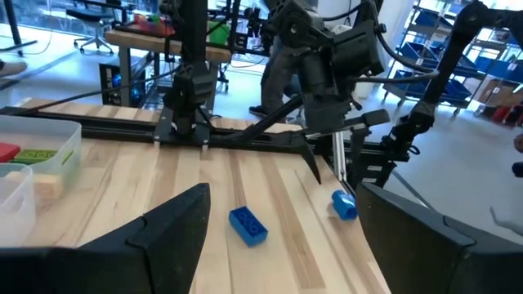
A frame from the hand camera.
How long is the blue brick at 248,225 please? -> 6.9 centimetres
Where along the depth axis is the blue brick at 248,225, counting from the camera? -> 41.0 centimetres
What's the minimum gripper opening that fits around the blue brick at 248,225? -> 3.4 centimetres
